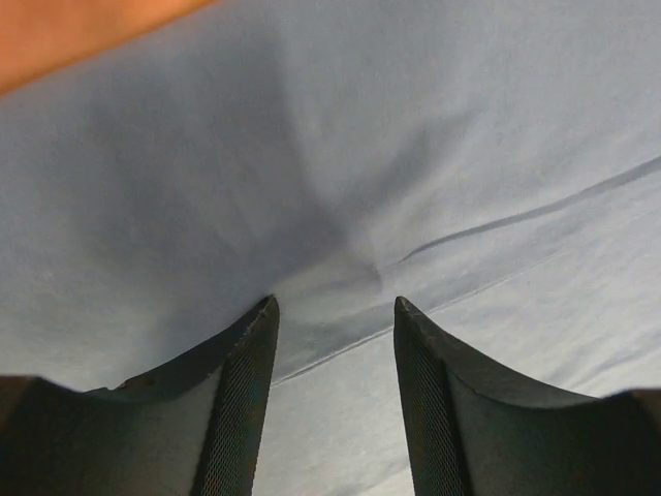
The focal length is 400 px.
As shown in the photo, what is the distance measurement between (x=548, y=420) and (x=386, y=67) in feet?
0.335

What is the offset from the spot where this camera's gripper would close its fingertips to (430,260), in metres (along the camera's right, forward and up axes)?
(0.038, 0.010, 0.017)

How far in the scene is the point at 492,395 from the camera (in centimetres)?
6.5

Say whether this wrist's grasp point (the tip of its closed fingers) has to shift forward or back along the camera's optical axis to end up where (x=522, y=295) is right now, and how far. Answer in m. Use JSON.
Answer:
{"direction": "forward", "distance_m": 0.033}

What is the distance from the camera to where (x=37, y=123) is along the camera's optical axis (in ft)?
0.342

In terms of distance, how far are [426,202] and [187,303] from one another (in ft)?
0.298

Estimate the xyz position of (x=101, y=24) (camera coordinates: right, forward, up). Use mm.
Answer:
(-59, 100, 57)

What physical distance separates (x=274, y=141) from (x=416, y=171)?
1.96 inches

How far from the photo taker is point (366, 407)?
0.190 metres

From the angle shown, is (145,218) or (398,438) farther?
(398,438)

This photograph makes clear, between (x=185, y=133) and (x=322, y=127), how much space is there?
0.128ft

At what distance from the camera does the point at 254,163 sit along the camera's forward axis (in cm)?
12.0

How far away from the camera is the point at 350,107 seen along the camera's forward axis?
0.119 meters

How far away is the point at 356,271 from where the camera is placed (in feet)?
0.491

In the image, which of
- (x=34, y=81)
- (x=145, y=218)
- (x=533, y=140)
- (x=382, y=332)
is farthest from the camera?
(x=382, y=332)

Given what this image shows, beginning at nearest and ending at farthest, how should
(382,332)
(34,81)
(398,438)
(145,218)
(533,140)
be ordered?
(34,81), (145,218), (533,140), (382,332), (398,438)

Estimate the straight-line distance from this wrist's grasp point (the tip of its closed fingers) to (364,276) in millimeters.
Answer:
16

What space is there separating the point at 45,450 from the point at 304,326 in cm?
12.0

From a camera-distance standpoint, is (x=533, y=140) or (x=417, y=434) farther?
(x=533, y=140)

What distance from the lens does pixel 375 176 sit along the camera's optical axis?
13.3 cm

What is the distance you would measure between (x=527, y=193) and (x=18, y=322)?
0.604 feet

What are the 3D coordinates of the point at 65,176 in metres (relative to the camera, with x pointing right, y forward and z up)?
(-0.076, 0.111, 0.021)

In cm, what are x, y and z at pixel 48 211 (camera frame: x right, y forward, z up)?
(-8.3, 11.4, 1.1)

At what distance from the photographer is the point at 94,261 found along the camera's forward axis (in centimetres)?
12.4

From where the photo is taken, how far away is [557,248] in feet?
0.575

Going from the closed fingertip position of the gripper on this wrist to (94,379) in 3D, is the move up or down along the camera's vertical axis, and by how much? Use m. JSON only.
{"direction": "down", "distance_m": 0.026}
